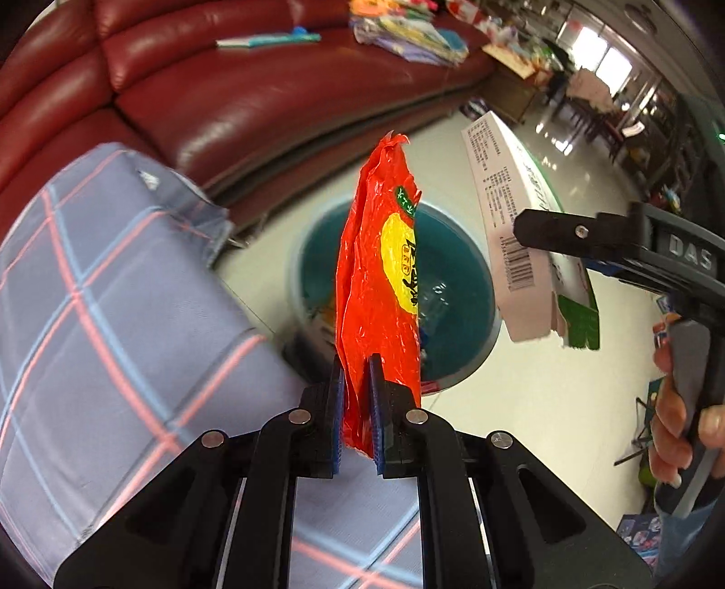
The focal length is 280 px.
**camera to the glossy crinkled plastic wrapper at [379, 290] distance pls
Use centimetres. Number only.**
13.3

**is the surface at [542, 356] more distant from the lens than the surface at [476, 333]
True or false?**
true

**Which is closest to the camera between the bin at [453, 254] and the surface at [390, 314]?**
surface at [390, 314]

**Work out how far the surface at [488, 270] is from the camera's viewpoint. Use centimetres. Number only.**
29.9

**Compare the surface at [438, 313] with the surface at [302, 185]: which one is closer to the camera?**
surface at [438, 313]

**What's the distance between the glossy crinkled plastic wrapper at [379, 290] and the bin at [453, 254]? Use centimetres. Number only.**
24.5

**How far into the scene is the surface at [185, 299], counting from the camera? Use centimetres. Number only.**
16.7

